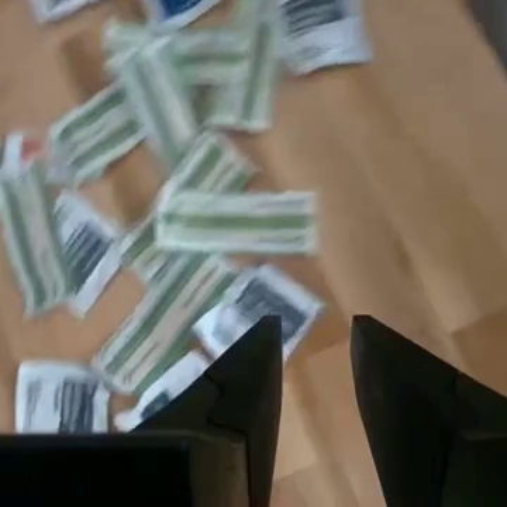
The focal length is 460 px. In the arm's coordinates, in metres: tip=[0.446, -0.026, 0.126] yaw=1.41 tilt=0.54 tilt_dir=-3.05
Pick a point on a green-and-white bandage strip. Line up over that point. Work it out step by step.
Green-and-white bandage strip: pixel (147, 345)
Spot straight below the gripper: (336, 331)
Gap right in the picture ≈ -0.100 m
Gap up in the picture ≈ -0.008 m
Picture right, in the arm's axes = (cos(yaw), sin(yaw)) = (cos(1.41), sin(1.41)) = (0.160, 0.987)
Picture up, in the arm's axes = (-sin(yaw), cos(yaw)) = (-0.987, 0.160)
Move = gap right * picture right + gap up * picture up = -0.100 * (0.160, 0.987) + (-0.008) * (-0.987, 0.160) = (-0.008, -0.100) m
New position = tip + move = (0.446, -0.026) + (-0.008, -0.100) = (0.438, -0.126) m
Distance to move = sqrt((-0.008)^2 + (-0.100)^2) = 0.100 m
Lined up already (within 0.02 m)? 0.100 >= 0.02, so no
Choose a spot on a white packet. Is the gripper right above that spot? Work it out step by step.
White packet: pixel (62, 393)
Spot straight below the gripper: (336, 331)
Gap right in the picture ≈ -0.145 m
Gap up in the picture ≈ -0.035 m
Picture right, in the arm's axes = (cos(yaw), sin(yaw)) = (cos(1.41), sin(1.41)) = (0.160, 0.987)
Picture up, in the arm's axes = (-sin(yaw), cos(yaw)) = (-0.987, 0.160)
Move = gap right * picture right + gap up * picture up = -0.145 * (0.160, 0.987) + (-0.035) * (-0.987, 0.160) = (0.011, -0.149) m
New position = tip + move = (0.446, -0.026) + (0.011, -0.149) = (0.457, -0.175) m
Distance to move = sqrt(0.011^2 + (-0.149)^2) = 0.149 m
Lined up (within 0.02 m)? 0.149 >= 0.02, so no
